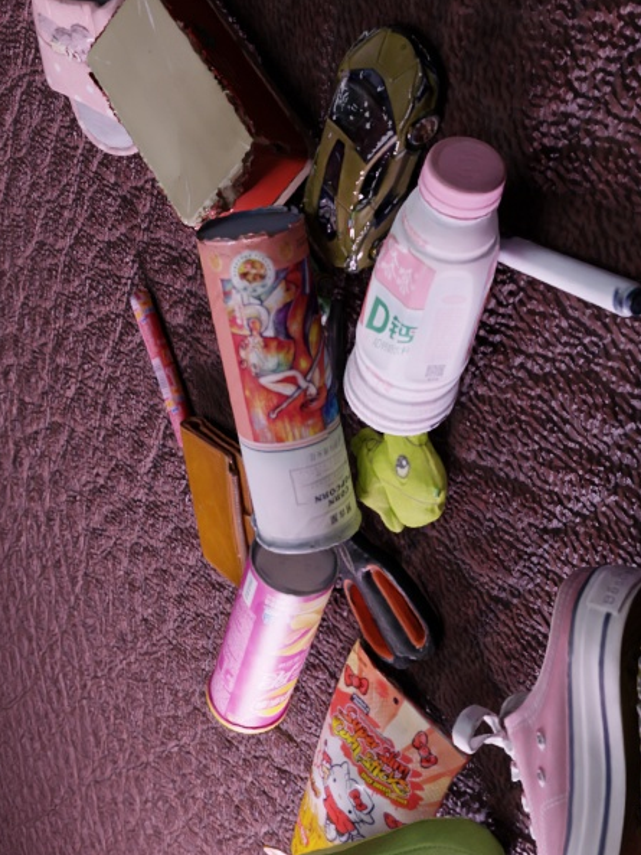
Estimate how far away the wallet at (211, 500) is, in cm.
108.7
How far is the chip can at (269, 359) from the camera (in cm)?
84.3
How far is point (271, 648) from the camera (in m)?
1.007
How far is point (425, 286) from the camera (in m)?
0.681
